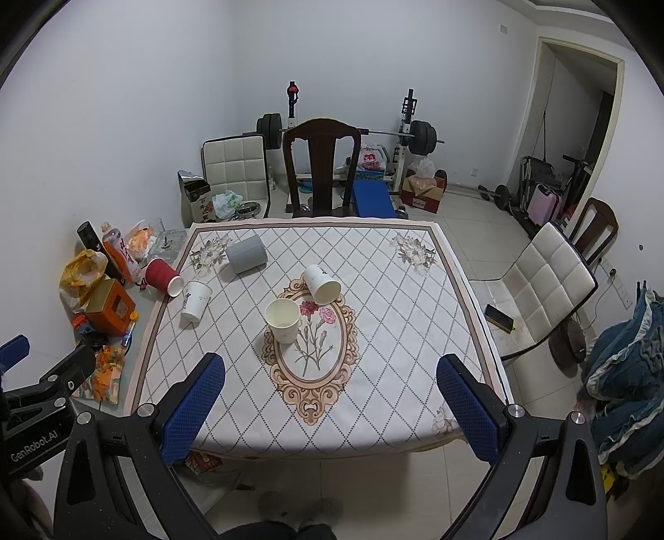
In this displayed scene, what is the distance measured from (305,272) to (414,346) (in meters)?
0.327

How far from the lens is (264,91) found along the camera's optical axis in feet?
5.798

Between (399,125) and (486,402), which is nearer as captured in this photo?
(486,402)

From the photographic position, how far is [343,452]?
424 mm

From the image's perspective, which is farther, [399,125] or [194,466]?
[399,125]

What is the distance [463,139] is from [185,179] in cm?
264.9

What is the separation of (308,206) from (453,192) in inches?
72.65

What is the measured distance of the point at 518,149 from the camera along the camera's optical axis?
6.994ft

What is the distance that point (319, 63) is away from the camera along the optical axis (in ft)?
5.302

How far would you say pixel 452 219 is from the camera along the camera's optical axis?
7.336 ft

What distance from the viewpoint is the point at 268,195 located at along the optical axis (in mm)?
1514

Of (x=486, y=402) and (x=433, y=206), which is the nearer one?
(x=486, y=402)

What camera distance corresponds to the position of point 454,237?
6.690ft

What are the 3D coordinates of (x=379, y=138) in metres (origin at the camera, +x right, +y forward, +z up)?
(0.490, 2.226, 1.424)

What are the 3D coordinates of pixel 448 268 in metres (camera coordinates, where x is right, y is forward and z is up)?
(0.371, 0.743, 0.043)

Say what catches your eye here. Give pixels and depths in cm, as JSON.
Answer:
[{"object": "grey cup", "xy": [247, 253], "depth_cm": 66.0}, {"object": "white cup", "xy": [321, 284], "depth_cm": 59.5}, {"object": "red cup", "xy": [163, 276], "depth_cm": 59.8}, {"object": "white chair", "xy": [543, 282], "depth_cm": 84.9}, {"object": "cream cup", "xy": [284, 321], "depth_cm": 52.9}, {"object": "patterned cloth", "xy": [394, 353], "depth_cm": 55.5}]

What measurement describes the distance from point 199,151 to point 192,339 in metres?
1.271

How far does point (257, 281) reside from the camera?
0.685 m
